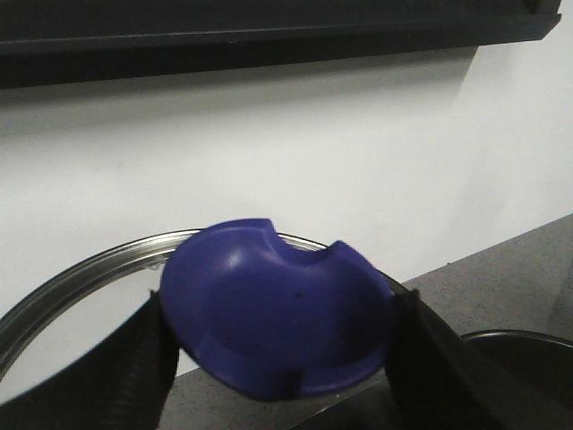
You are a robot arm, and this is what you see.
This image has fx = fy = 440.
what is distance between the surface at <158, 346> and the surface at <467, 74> About 464 mm apart.
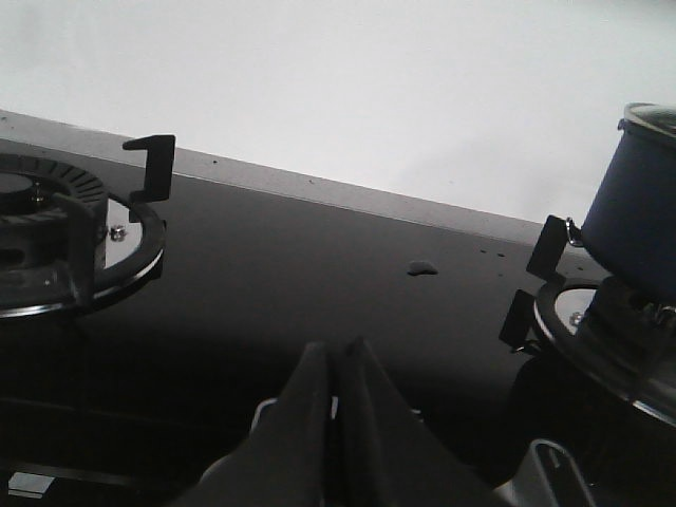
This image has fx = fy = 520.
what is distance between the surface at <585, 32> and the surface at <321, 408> About 554 mm apart.
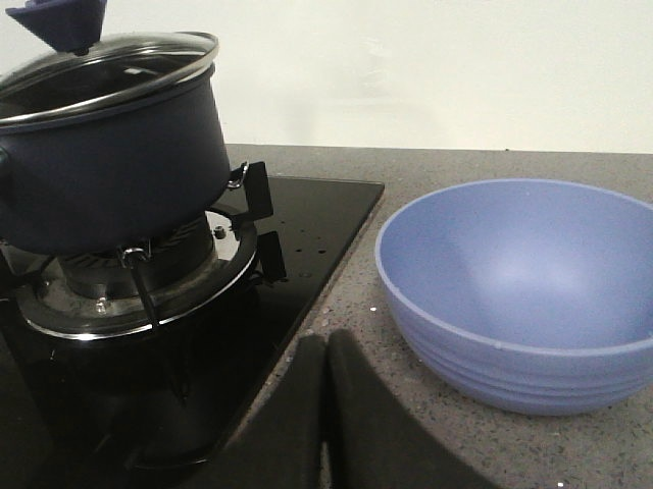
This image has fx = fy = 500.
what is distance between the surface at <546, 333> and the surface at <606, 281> About 43 mm apart.
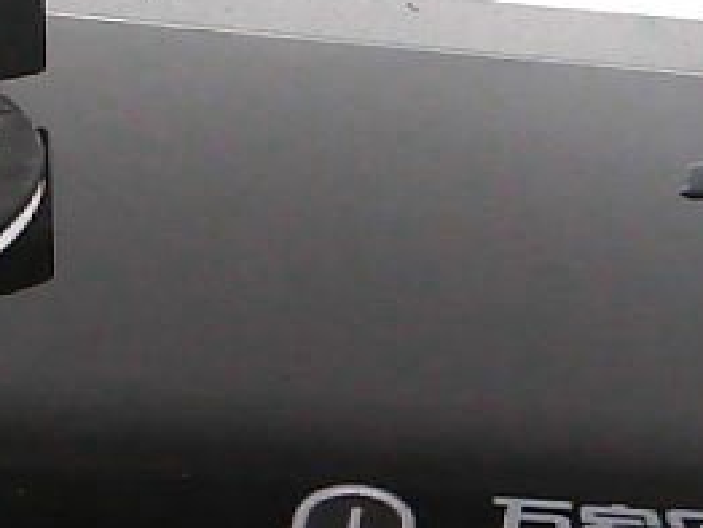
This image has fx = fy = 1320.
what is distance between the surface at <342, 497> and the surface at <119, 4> About 359 mm apart.
